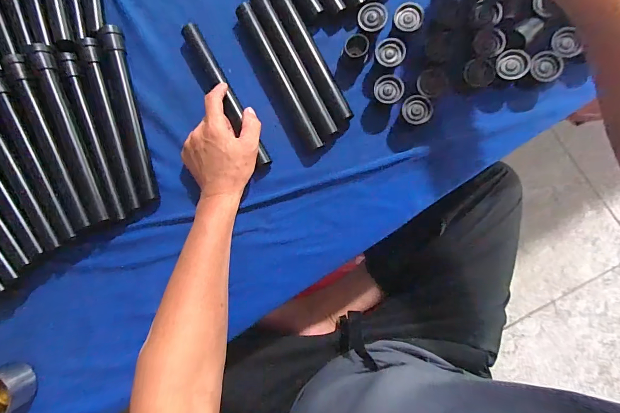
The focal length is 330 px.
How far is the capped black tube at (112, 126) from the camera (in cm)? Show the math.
Edge pixels: (84, 39), (130, 214)
Real span ≈ 25.0 cm
Apparent span = √((130 - 84)² + (214 - 39)²) = 181 px
Depth = focal length × real span / apparent span = 330 × 25.0 / 181 = 45.6 cm
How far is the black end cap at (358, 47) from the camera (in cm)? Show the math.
Edge pixels: (356, 33), (356, 61)
Real span ≈ 3.7 cm
Apparent span = 61 - 33 = 28 px
Depth = focal length × real span / apparent span = 330 × 3.7 / 28 = 43.6 cm
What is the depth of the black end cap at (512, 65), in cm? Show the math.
Edge pixels: (494, 64), (530, 64)
Real span ≈ 4.3 cm
Apparent span = 530 - 494 = 36 px
Depth = focal length × real span / apparent span = 330 × 4.3 / 36 = 39.4 cm
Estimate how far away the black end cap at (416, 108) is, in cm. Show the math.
Edge pixels: (400, 110), (433, 110)
Real span ≈ 4.1 cm
Apparent span = 433 - 400 = 33 px
Depth = focal length × real span / apparent span = 330 × 4.1 / 33 = 41.0 cm
